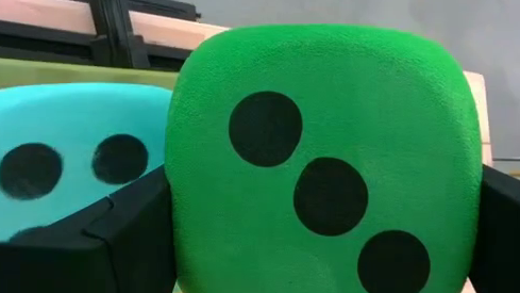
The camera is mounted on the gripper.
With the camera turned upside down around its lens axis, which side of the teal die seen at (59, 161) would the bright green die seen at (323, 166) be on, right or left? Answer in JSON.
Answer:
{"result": "left"}
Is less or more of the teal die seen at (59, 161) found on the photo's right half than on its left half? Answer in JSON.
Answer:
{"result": "less"}
